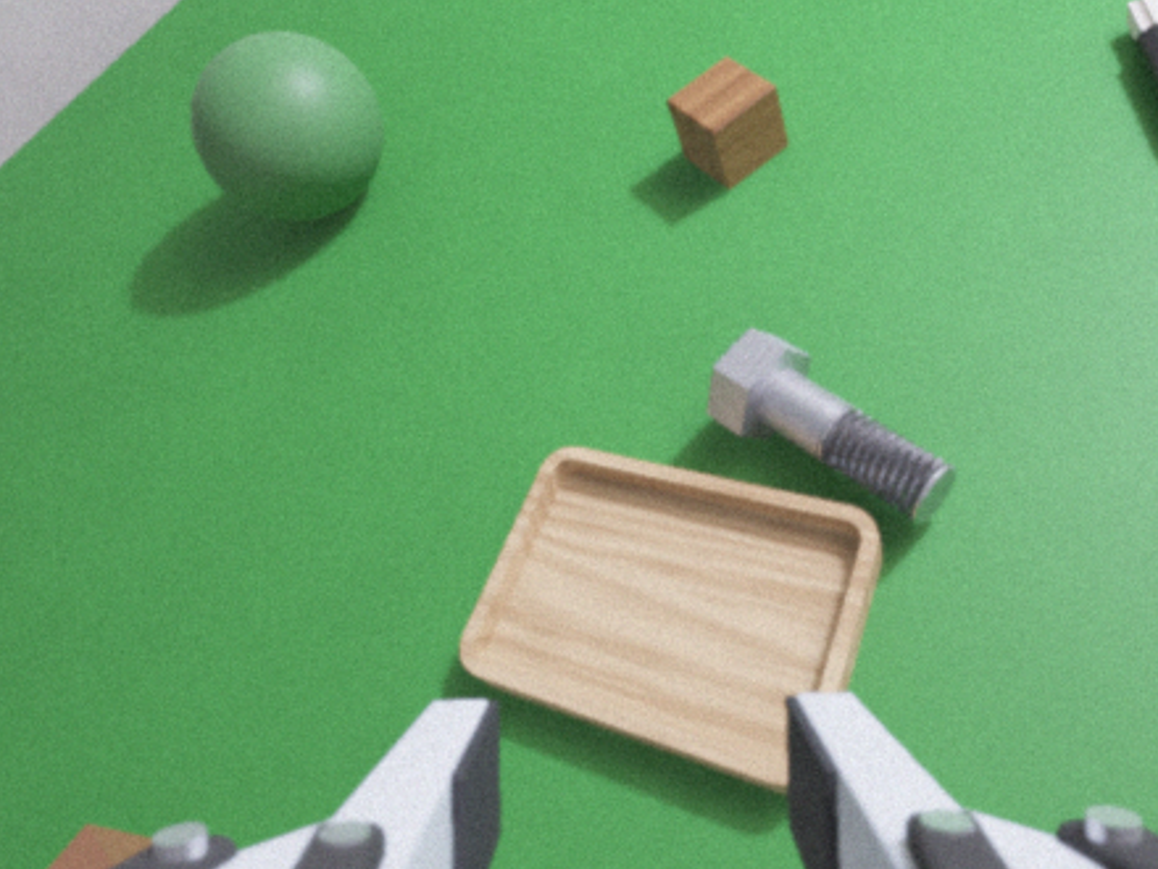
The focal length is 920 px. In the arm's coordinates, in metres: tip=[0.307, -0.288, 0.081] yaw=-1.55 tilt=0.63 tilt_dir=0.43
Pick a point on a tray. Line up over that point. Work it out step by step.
Tray: at (675, 606)
Going straight down, the gripper lands at: (749, 845)
Offset right in the picture ≈ -0.013 m
Offset up in the picture ≈ 0.053 m
Picture right, in the arm's axes = (cos(yaw), sin(yaw)) = (cos(-1.55), sin(-1.55)) = (0.021, -1.000)
Picture up, in the arm's axes = (-sin(yaw), cos(yaw)) = (1.000, 0.021)
Move = offset right · picture right + offset up · picture up = -0.013 · (0.021, -1.000) + 0.053 · (1.000, 0.021) = (0.053, 0.014) m
Goal = tip + move = (0.307, -0.288) + (0.053, 0.014) = (0.360, -0.274) m
Distance to move = √(0.053² + 0.014²) = 0.055 m
Lined up to begin with (within 0.02 m)? 0.055 ≥ 0.02, so no
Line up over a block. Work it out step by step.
Block: at (727, 122)
Going straight down, the gripper lands at: (749, 845)
Offset right in the picture ≈ 0.017 m (measured parallel to the ground, though from here the point appears left of the landing spot)
Offset up in the picture ≈ 0.196 m
Picture right, in the arm's axes = (cos(yaw), sin(yaw)) = (cos(-1.55), sin(-1.55)) = (0.021, -1.000)
Picture up, in the arm's axes = (-sin(yaw), cos(yaw)) = (1.000, 0.021)
Move = offset right · picture right + offset up · picture up = 0.017 · (0.021, -1.000) + 0.196 · (1.000, 0.021) = (0.196, -0.013) m
Goal = tip + move = (0.307, -0.288) + (0.196, -0.013) = (0.503, -0.301) m
Distance to move = √(0.196² + (-0.013)²) = 0.196 m
Lined up to begin with (within 0.02 m)? 0.196 ≥ 0.02, so no
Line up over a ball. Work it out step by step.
Ball: at (288, 125)
Going straight down, the gripper lands at: (749, 845)
Offset right in the picture ≈ -0.125 m
Offset up in the picture ≈ 0.220 m
Picture right, in the arm's axes = (cos(yaw), sin(yaw)) = (cos(-1.55), sin(-1.55)) = (0.021, -1.000)
Picture up, in the arm's axes = (-sin(yaw), cos(yaw)) = (1.000, 0.021)
Move = offset right · picture right + offset up · picture up = -0.125 · (0.021, -1.000) + 0.220 · (1.000, 0.021) = (0.217, 0.130) m
Goal = tip + move = (0.307, -0.288) + (0.217, 0.130) = (0.524, -0.158) m
Distance to move = √(0.217² + 0.130²) = 0.253 m
Lined up to begin with (within 0.02 m)? 0.253 ≥ 0.02, so no
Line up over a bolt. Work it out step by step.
Bolt: at (822, 425)
Going straight down, the gripper lands at: (749, 845)
Offset right in the picture ≈ 0.030 m
Offset up in the picture ≈ 0.086 m
Picture right, in the arm's axes = (cos(yaw), sin(yaw)) = (cos(-1.55), sin(-1.55)) = (0.021, -1.000)
Picture up, in the arm's axes = (-sin(yaw), cos(yaw)) = (1.000, 0.021)
Move = offset right · picture right + offset up · picture up = 0.030 · (0.021, -1.000) + 0.086 · (1.000, 0.021) = (0.087, -0.028) m
Goal = tip + move = (0.307, -0.288) + (0.087, -0.028) = (0.394, -0.316) m
Distance to move = √(0.087² + (-0.028)²) = 0.091 m
Lined up to begin with (within 0.02 m)? 0.091 ≥ 0.02, so no
